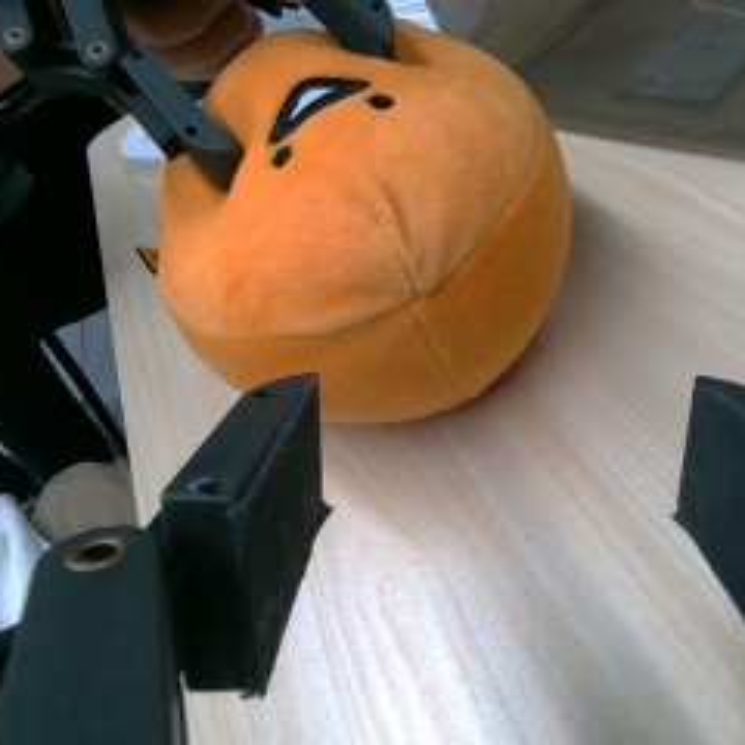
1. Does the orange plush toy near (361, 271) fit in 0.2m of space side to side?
yes
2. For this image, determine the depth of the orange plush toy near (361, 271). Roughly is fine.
0.15m
